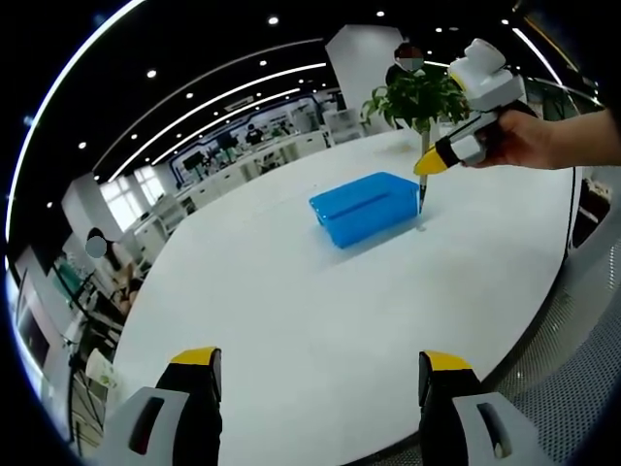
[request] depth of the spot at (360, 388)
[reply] Maybe 15.1 centimeters.
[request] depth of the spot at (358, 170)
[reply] Maybe 58.8 centimeters.
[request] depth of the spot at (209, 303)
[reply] Maybe 31.1 centimeters.
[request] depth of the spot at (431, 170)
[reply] Maybe 20.5 centimeters.
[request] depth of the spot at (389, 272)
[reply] Maybe 24.8 centimeters.
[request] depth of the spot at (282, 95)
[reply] Maybe 401.1 centimeters.
